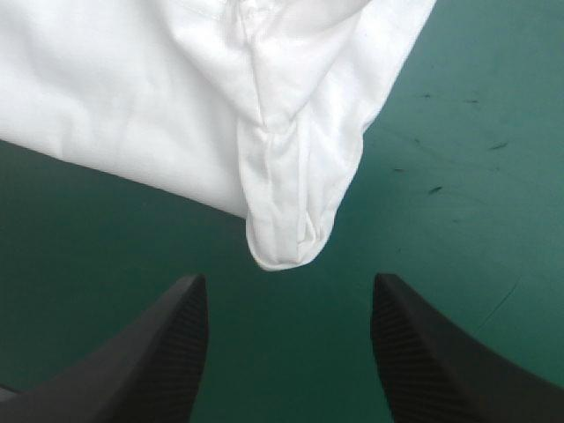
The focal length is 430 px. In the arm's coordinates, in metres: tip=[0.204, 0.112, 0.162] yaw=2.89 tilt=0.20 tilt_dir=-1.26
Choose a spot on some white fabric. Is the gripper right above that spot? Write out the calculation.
White fabric: pixel (235, 106)
Going straight down, the gripper lands at: (302, 227)
Error right in the image ≈ -0.031 m
Error up in the image ≈ 0.055 m
Image right, in the arm's axes = (cos(yaw), sin(yaw)) = (cos(2.89), sin(2.89)) = (-0.969, 0.249)
Image up, in the arm's axes = (-sin(yaw), cos(yaw)) = (-0.249, -0.969)
Move = error right × image right + error up × image up = -0.031 × (-0.969, 0.249) + 0.055 × (-0.249, -0.969) = (0.016, -0.061) m
Goal = tip + move = (0.204, 0.112) + (0.016, -0.061) = (0.220, 0.051) m
Length of the move = √(0.016² + (-0.061)²) = 0.063 m
Lined up (within 0.02 m)? 0.063 ≥ 0.02, so no
